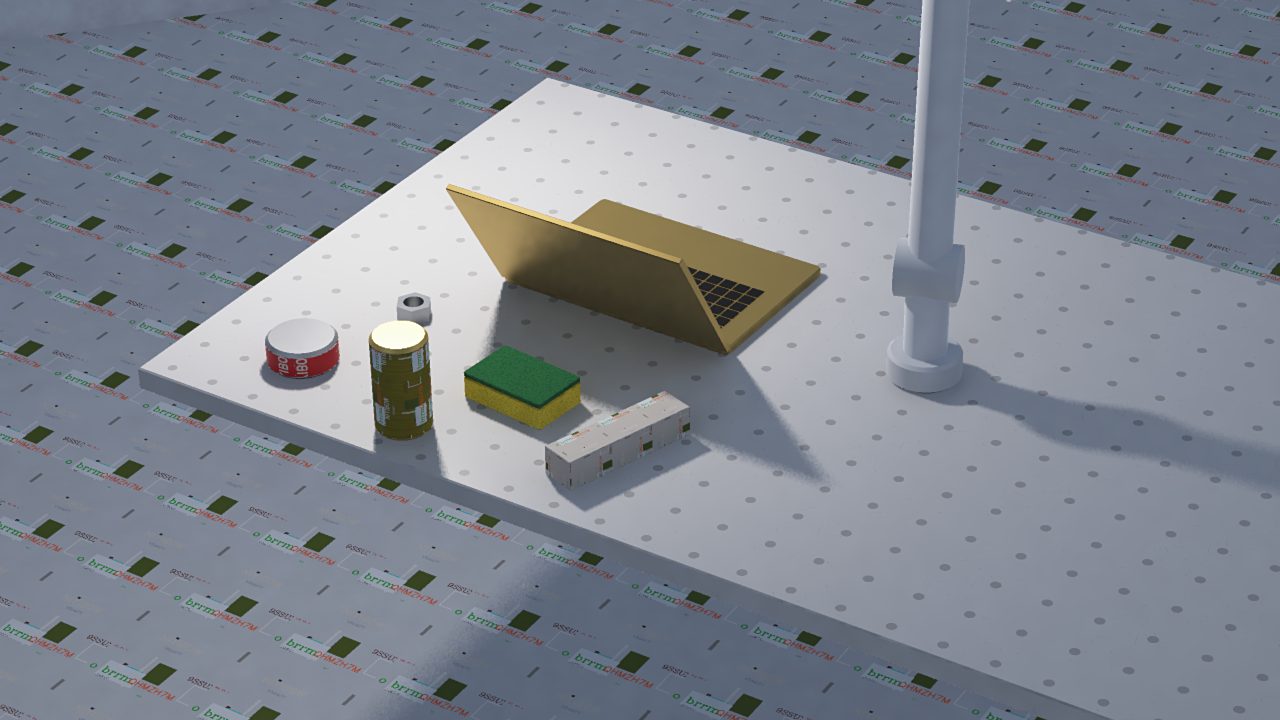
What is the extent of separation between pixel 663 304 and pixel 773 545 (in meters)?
0.398

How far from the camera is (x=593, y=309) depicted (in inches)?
143.46

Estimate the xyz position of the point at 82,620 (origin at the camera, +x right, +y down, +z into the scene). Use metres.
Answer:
(-0.834, 0.390, 4.570)

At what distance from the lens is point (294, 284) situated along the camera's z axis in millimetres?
3708

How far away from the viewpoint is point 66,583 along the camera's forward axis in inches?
183.01

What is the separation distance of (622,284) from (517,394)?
19.8 centimetres

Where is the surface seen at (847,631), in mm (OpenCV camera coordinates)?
(213, 278, 3129)

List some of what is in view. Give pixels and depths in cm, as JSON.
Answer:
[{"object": "sponge", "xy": [522, 387], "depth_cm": 344.4}, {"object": "nut", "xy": [414, 308], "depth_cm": 361.8}]

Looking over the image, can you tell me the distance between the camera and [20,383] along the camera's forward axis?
512.4 centimetres

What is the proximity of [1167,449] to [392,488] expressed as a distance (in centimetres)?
176.5

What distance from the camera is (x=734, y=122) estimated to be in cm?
587.3

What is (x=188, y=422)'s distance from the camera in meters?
5.018

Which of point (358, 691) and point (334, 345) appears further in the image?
point (358, 691)

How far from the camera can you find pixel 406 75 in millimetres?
6056

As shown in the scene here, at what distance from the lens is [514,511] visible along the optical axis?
3.318m

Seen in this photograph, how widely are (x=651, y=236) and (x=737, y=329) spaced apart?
24.1 centimetres

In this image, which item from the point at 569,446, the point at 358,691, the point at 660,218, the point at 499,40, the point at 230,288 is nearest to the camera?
the point at 569,446

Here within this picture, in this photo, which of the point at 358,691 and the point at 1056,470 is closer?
the point at 1056,470
